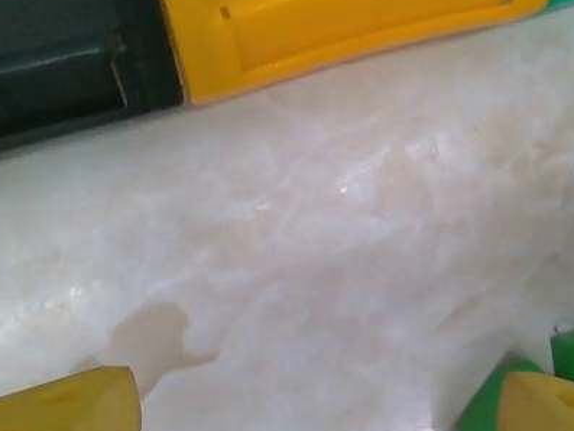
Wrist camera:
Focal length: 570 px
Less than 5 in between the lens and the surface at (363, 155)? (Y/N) N.
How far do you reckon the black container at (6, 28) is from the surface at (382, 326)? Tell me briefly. Estimated: 6.2 in.
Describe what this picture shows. A pale, marbled, glossy surface is seen close up, with a black object and a yellow-orange object along the top, green pieces at the lower right, and yellowish gripper fingers at the bottom corners.
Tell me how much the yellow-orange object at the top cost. I can't tell its price from the photo.
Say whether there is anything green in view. Yes, there is something green in view.
